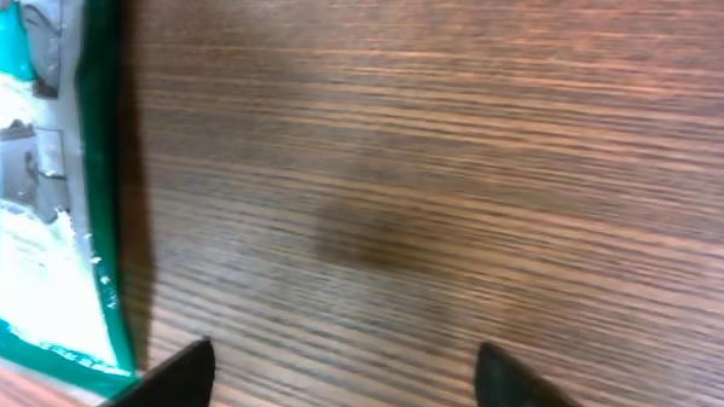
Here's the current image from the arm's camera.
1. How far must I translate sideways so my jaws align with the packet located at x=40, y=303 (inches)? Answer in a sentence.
The horizontal offset in the image from the tool tip to the packet located at x=40, y=303 is 4.8in to the left.
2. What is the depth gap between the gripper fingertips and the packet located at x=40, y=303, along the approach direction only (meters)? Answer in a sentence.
Depth-wise, along the approach, the packet located at x=40, y=303 lies in front of the fingers by 0.054m.
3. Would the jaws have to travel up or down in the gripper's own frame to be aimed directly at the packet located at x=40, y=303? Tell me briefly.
It's down.
